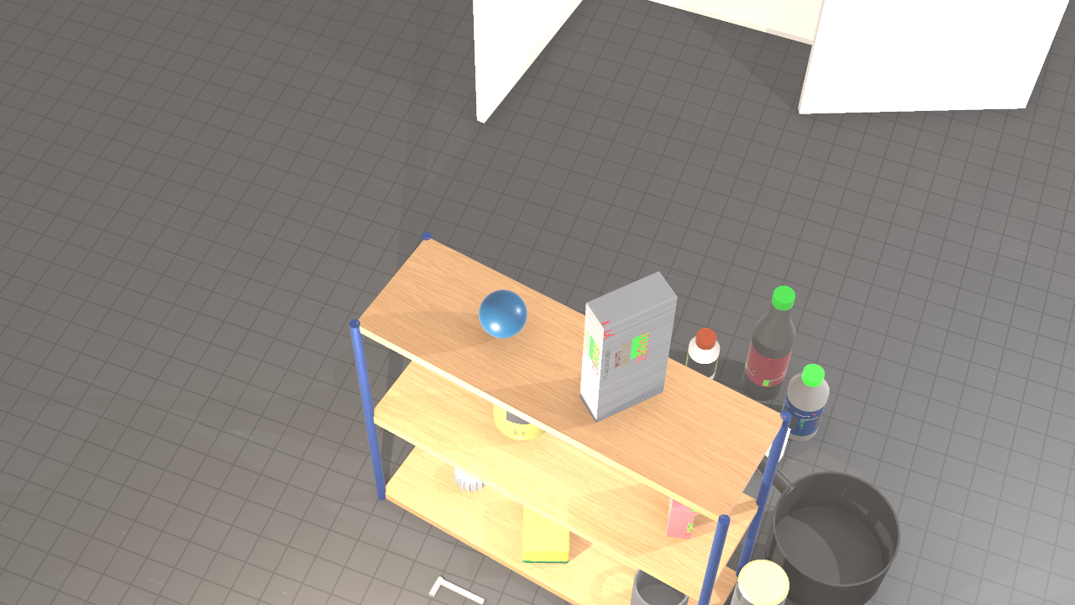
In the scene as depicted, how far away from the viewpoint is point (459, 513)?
2100 mm

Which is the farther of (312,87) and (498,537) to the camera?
(312,87)

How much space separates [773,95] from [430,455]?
0.911 m

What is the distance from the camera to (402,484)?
212.5cm

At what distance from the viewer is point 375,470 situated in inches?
80.92

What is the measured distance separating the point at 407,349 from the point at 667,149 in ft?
2.937

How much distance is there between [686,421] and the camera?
5.580 ft

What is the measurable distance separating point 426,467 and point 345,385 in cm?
19.4

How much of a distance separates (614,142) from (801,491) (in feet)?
2.387

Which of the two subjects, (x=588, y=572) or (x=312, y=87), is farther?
(x=312, y=87)

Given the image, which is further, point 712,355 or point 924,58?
point 924,58

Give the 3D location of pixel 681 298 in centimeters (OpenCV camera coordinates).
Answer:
(22.4, -0.6, 233.2)

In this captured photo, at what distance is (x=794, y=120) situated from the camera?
8.358ft

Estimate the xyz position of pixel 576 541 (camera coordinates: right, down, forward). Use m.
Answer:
(0.054, 0.331, 2.077)

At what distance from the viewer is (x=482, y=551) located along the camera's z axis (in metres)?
2.076

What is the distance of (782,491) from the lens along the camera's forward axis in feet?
6.697

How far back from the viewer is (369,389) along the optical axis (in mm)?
1887
